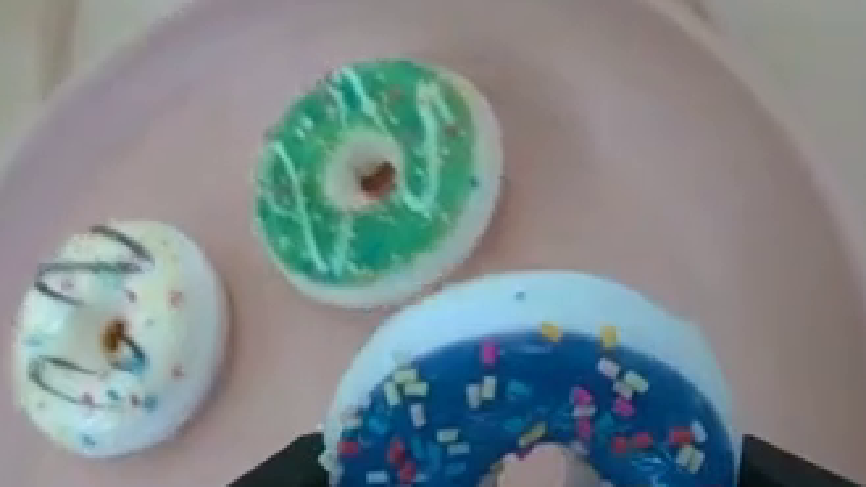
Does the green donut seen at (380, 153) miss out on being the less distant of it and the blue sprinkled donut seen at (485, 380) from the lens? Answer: yes
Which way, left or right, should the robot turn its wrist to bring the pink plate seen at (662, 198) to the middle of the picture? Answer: right
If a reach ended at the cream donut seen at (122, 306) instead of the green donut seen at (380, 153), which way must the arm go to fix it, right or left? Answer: right
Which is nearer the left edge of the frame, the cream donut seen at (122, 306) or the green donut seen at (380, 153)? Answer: the cream donut
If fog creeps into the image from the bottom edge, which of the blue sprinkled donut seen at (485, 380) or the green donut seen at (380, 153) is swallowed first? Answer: the blue sprinkled donut
